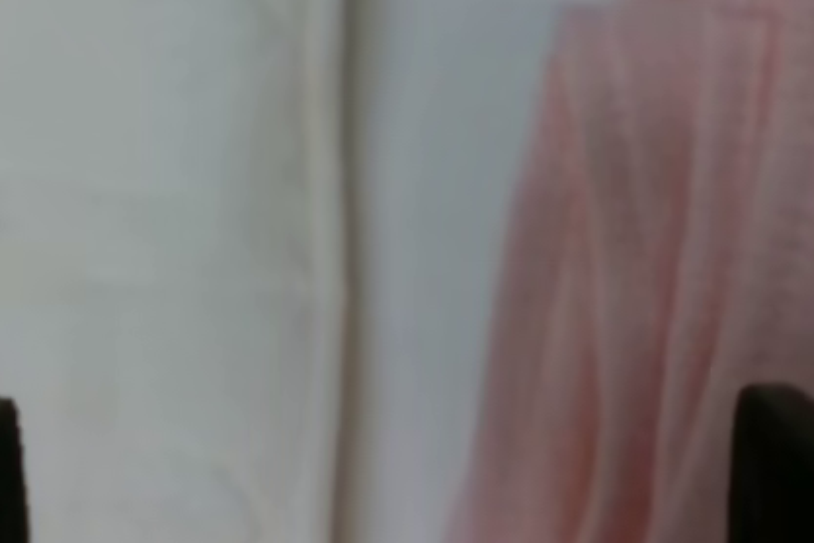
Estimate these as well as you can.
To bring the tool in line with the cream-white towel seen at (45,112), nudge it left.
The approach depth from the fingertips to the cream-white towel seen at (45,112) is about 133 millimeters.
